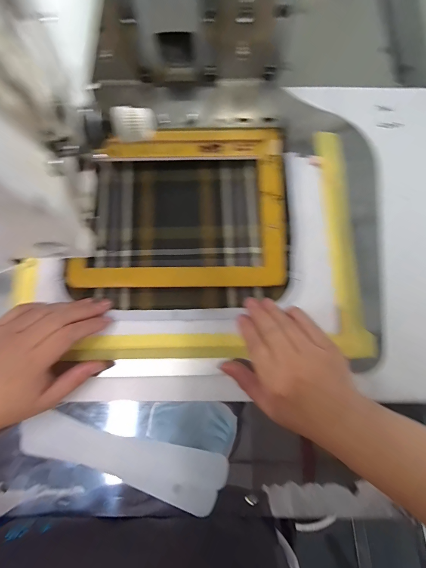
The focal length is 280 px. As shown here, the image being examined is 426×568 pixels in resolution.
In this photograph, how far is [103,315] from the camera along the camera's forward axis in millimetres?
278

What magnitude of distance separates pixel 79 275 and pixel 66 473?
187 mm

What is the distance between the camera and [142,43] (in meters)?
0.268

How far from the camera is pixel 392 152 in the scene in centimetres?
32.8

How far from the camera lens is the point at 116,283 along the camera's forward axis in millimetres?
275

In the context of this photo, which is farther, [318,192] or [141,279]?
[318,192]

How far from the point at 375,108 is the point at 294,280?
240mm

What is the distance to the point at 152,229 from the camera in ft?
0.991

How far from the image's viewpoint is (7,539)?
0.724 ft

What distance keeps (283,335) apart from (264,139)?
21.1 cm

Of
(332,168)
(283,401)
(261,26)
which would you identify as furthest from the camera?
(332,168)

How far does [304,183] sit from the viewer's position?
30.9 centimetres

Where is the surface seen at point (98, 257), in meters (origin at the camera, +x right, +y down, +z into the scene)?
(-0.123, -0.028, 0.297)

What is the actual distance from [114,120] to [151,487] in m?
0.302

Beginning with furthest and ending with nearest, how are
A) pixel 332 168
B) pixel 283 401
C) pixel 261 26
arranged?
1. pixel 332 168
2. pixel 261 26
3. pixel 283 401

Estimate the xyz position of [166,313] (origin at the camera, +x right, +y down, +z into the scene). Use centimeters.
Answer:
(-4.8, 3.0, 28.7)

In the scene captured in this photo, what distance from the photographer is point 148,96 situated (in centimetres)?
30.5

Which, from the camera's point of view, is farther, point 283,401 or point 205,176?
point 205,176

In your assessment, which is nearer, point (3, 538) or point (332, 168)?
point (3, 538)

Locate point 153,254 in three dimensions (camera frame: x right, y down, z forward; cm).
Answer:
(-6.4, -3.2, 29.8)

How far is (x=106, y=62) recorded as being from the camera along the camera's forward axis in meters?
0.269

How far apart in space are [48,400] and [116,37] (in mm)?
344

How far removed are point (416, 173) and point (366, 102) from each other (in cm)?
10.5
